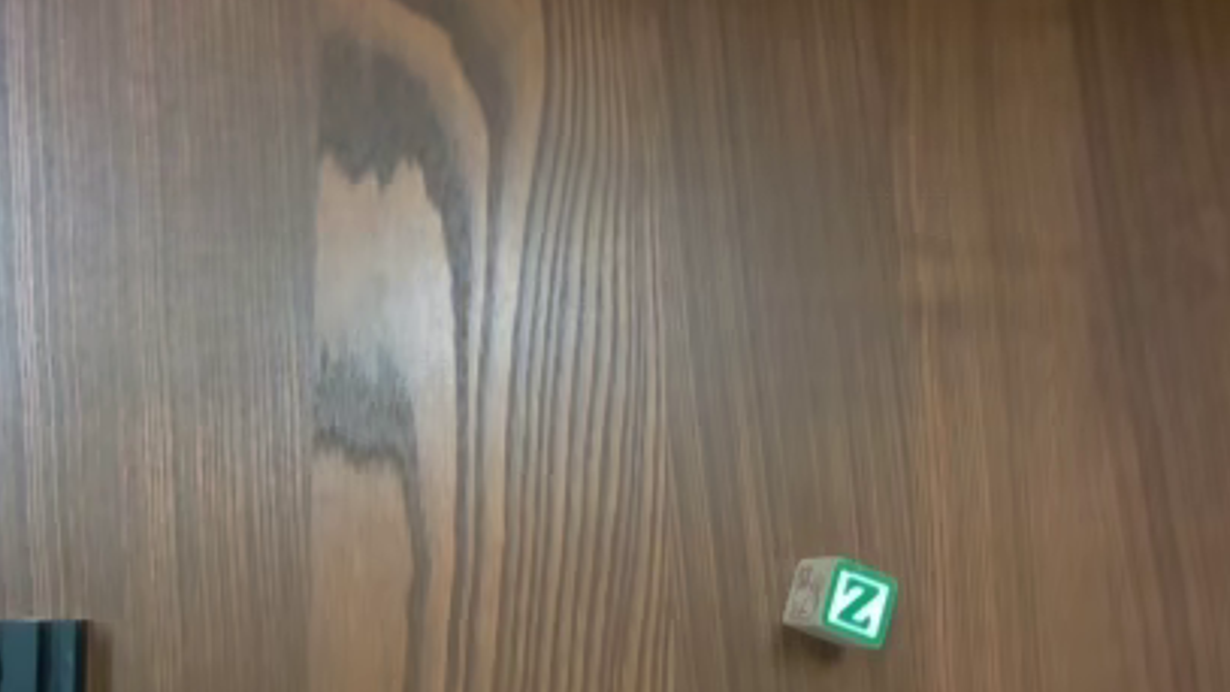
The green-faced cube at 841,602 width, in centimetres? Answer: 4.0 cm
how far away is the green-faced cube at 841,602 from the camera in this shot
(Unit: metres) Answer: 0.398 m
